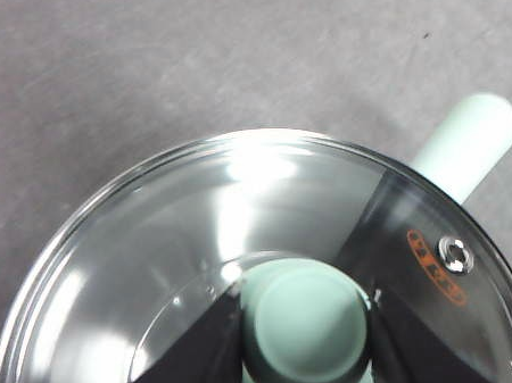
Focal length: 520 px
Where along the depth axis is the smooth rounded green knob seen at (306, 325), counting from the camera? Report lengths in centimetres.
Approx. 10.5 cm.
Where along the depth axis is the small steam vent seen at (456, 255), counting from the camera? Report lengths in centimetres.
Approx. 17.4 cm.
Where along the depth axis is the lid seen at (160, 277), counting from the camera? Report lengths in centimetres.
Approx. 17.4 cm.
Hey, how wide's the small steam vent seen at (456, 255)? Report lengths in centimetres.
Approx. 1.4 cm.
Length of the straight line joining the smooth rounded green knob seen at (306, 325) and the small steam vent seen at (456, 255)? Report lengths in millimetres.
Approx. 85 mm.
